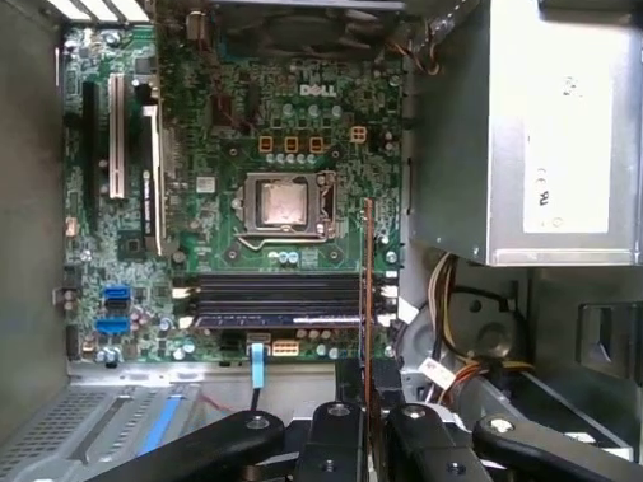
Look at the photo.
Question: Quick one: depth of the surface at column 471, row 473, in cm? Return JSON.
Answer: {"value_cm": 9.4}

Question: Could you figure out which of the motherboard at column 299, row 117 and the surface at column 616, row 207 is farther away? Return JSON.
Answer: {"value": "motherboard at column 299, row 117"}

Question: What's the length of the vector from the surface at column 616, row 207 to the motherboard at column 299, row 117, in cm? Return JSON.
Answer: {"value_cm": 21.6}

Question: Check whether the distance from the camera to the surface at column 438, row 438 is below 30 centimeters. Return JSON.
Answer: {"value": true}

